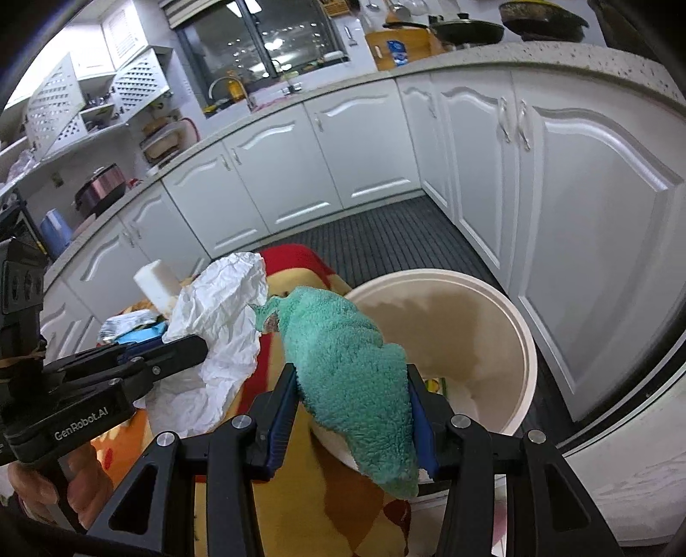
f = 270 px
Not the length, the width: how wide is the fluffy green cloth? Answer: 4.4 centimeters
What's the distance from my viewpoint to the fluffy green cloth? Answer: 9.9 centimeters
